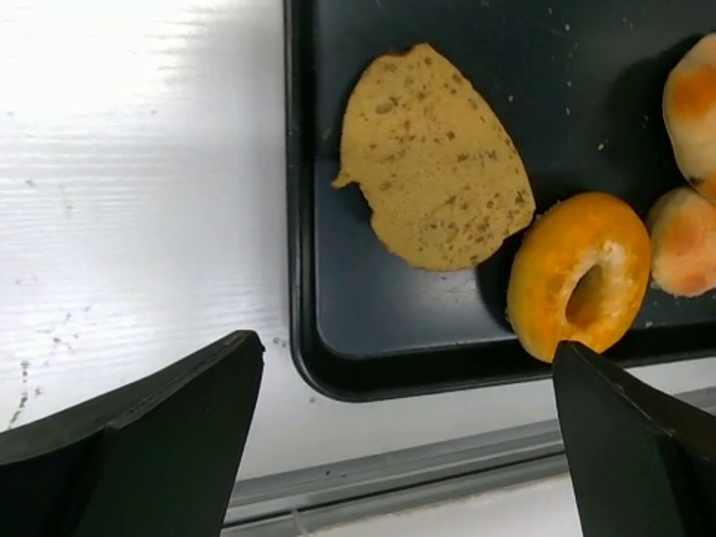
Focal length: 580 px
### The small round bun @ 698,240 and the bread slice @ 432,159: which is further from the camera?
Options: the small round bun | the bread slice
the small round bun

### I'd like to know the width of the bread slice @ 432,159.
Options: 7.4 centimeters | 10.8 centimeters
7.4 centimeters

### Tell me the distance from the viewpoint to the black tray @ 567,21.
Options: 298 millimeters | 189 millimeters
298 millimeters

